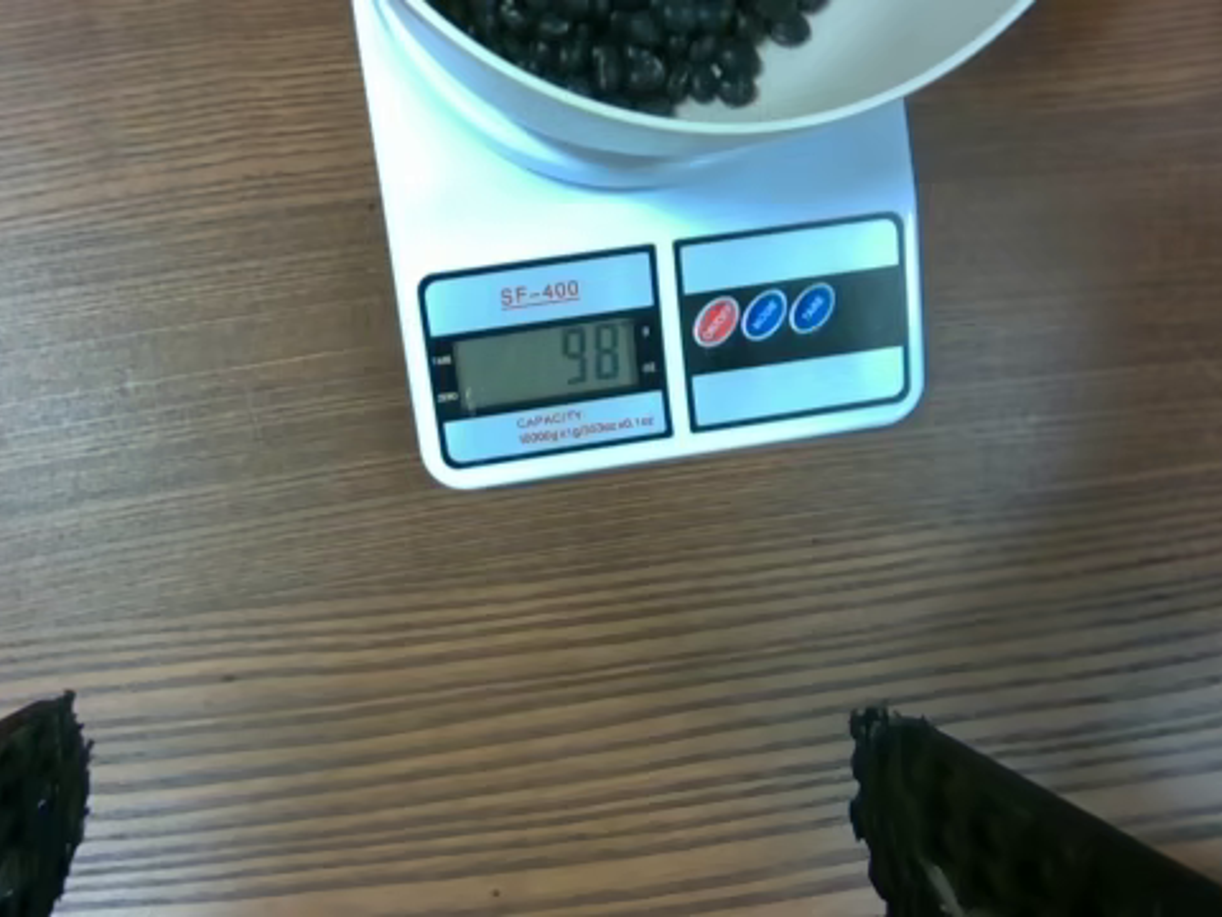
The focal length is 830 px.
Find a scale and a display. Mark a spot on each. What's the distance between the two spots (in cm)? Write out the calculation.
Scale: pixel (658, 306), depth ~ 23.7 cm
Display: pixel (568, 360), depth ~ 23.8 cm
Difference in the image plane ~ 3.0 cm
Depth difference = 23.8 - 23.7 = 0.1 cm
Straight-line distance = sqrt(difference in the image plane**2 + depth difference**2) = sqrt(3.0**2 + 0.1**2) = 3.0 cm
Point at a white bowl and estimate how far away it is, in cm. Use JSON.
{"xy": [889, 42], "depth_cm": 18.8}
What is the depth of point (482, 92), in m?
0.170
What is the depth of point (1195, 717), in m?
0.276
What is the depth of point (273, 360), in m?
0.252
